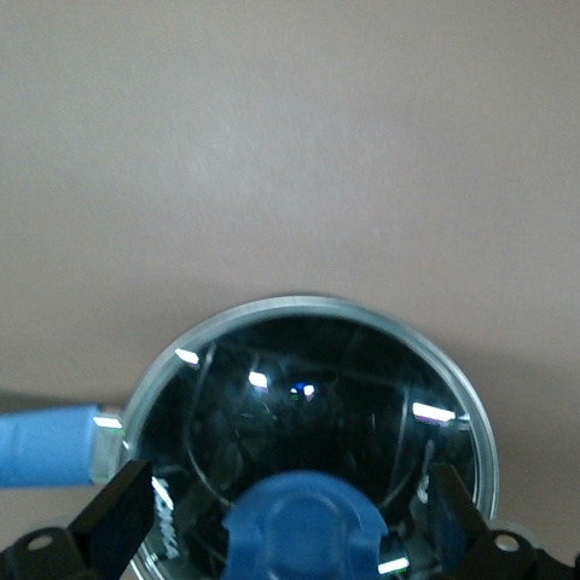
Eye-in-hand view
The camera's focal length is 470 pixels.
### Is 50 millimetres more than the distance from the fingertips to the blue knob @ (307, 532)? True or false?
true

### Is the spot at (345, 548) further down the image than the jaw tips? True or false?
true

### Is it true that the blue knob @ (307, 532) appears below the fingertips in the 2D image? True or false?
true

